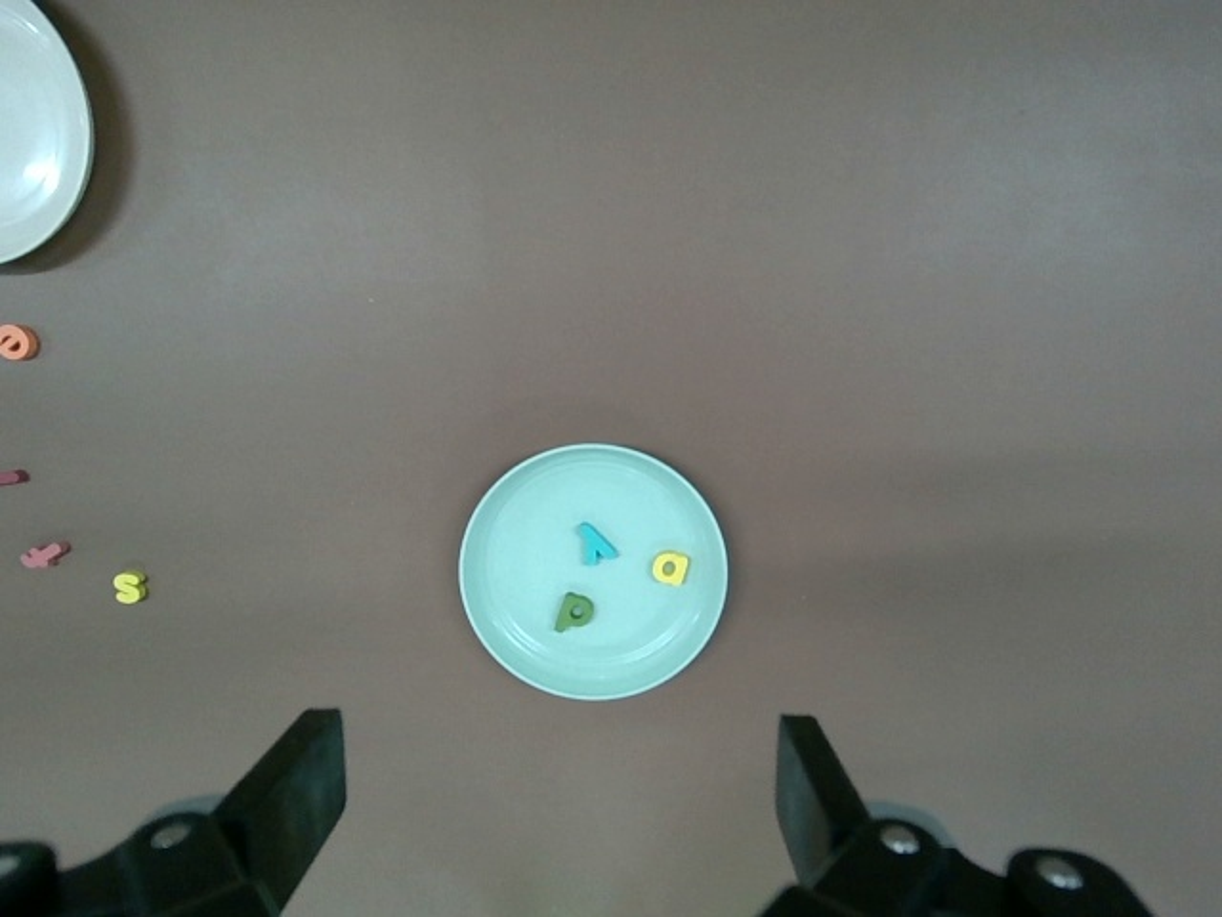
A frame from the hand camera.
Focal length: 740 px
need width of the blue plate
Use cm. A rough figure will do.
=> 20 cm
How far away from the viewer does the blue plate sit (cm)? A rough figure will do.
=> 57 cm
